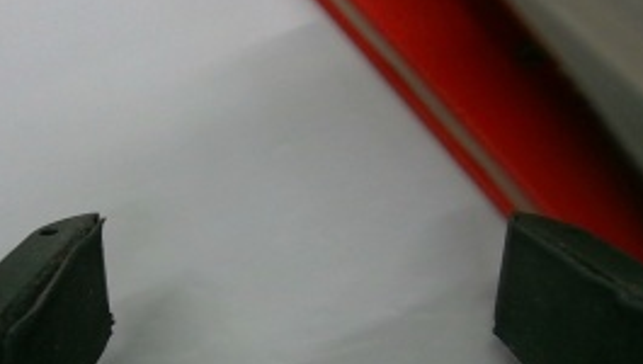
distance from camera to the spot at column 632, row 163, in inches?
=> Somewhere near 4.8in.
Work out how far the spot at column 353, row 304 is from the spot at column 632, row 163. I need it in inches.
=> 2.7in
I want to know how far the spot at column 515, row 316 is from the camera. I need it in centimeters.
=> Approximately 8.9cm.
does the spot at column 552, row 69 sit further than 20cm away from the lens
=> No
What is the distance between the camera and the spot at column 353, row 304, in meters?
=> 0.113m.
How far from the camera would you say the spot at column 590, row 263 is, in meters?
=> 0.076m.
